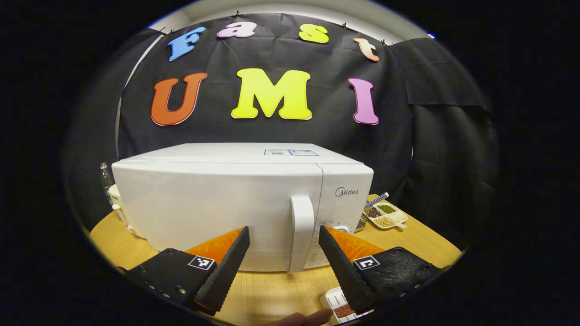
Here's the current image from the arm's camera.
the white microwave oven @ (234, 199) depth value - 13.6 cm
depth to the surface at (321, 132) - 59.5 cm
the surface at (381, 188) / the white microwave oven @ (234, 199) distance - 82.0 cm
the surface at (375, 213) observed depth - 40.4 cm
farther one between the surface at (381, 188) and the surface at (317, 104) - the surface at (381, 188)
